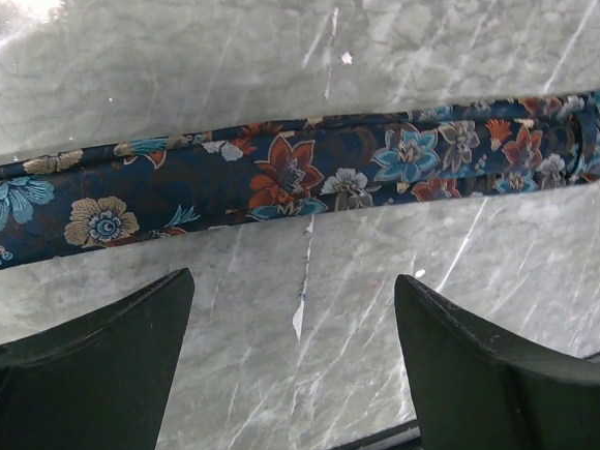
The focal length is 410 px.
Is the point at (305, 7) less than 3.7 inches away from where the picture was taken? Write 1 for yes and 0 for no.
0
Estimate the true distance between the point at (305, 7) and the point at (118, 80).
3.3 inches
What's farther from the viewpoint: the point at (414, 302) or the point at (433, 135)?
the point at (433, 135)
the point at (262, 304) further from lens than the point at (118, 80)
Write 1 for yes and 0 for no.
1
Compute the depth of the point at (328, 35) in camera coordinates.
7.2 inches
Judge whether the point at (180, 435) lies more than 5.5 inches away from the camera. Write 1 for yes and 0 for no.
1
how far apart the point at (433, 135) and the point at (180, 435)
8.4 inches
